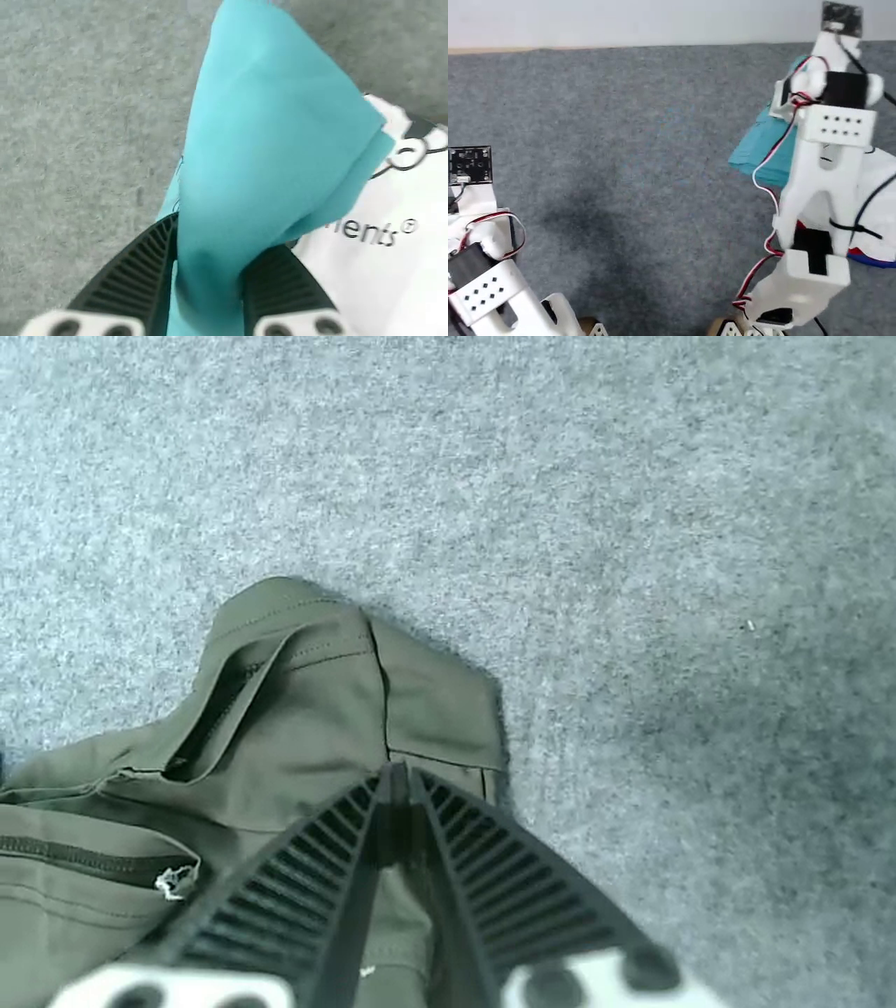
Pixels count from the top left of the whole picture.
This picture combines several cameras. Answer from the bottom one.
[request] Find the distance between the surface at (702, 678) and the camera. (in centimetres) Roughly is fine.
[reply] 22 centimetres.
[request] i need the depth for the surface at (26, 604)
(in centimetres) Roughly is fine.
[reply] 32 centimetres.
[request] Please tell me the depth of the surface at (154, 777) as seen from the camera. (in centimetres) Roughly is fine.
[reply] 24 centimetres.
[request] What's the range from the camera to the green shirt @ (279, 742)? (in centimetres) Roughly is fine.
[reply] 25 centimetres.
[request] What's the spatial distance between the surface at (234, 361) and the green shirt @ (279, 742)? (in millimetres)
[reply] 192 millimetres.
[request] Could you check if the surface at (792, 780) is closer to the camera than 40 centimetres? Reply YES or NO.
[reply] YES.
